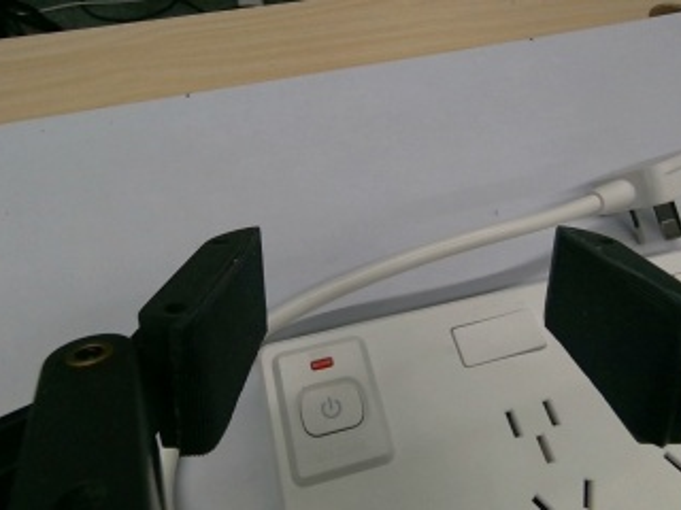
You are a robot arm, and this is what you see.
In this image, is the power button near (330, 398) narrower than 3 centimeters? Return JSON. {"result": true}
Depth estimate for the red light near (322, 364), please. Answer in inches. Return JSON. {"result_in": 5.6}
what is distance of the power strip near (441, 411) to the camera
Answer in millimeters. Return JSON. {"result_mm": 139}
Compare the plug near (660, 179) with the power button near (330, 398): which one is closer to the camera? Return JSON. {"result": "power button"}
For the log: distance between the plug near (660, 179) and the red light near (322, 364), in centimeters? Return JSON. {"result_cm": 14.7}
